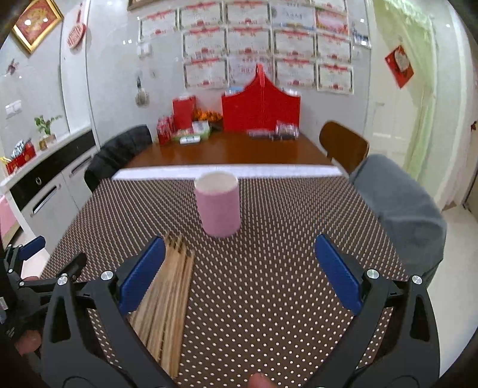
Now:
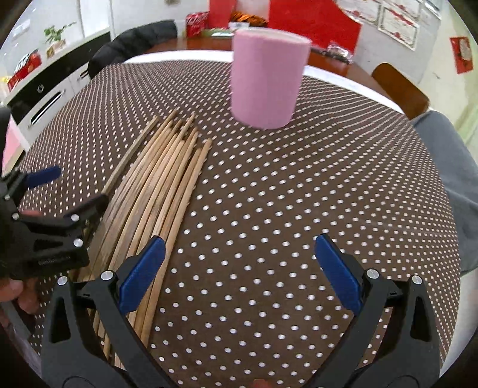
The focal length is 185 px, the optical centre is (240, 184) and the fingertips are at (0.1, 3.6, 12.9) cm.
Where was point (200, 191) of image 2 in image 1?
[194, 282]
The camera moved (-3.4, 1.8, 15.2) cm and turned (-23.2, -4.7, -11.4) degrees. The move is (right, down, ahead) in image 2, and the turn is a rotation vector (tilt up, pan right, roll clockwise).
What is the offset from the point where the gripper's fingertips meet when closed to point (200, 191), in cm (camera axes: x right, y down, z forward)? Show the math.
In image 1: (194, 282)
Lens distortion: too large to triangulate
Depth by eye ≈ 15.5 cm
Right of the camera = (x - centre x) * depth / focal length = (200 - 240) * 15.5 / 185 = -3.4 cm
Down from the camera = (y - centre y) * depth / focal length = (191 - 184) * 15.5 / 185 = 0.6 cm
From the fingertips = (right, down, depth) - fingertips = (-3.4, 0.6, 15.5) - (0.1, 3.6, 12.9) = (-3.5, -3.0, 2.6) cm
Would closing now pinch that exact spot? no
